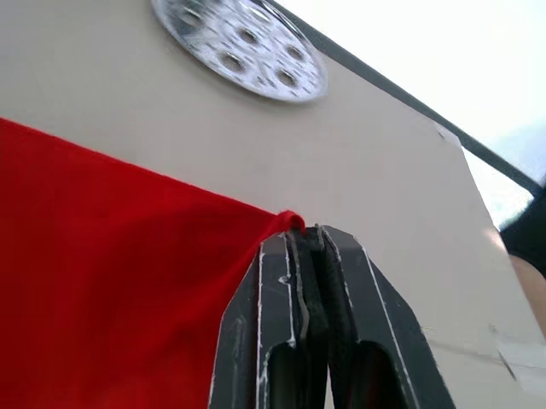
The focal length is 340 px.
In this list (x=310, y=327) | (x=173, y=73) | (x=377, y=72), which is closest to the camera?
(x=310, y=327)

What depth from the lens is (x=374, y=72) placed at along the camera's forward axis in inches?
26.05

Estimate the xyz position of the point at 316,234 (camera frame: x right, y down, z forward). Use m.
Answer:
(0.011, 0.008, 0.085)

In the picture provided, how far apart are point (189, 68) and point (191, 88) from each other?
26 mm

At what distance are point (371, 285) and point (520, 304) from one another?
15.84 inches

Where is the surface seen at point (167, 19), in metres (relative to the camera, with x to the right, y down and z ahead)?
(-0.094, -0.166, 0.296)

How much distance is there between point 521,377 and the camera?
0.291 m

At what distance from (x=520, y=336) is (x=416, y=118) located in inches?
13.04

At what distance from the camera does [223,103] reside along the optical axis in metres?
0.286

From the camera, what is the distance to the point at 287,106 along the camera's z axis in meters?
0.335

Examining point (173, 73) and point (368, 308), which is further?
point (173, 73)

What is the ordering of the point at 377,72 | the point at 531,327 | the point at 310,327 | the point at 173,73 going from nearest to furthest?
the point at 310,327 < the point at 173,73 < the point at 531,327 < the point at 377,72

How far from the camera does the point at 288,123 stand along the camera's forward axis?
12.63 inches

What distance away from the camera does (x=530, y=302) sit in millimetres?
384

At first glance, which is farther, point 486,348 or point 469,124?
point 469,124

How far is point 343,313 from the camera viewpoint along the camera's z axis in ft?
0.200

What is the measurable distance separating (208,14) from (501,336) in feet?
1.407

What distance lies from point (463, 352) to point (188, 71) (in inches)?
13.10

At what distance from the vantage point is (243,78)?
31.1 cm

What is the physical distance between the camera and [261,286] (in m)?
0.065

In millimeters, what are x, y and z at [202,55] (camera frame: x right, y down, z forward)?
(-62, -131, 293)

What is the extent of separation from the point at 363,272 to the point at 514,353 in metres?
0.340
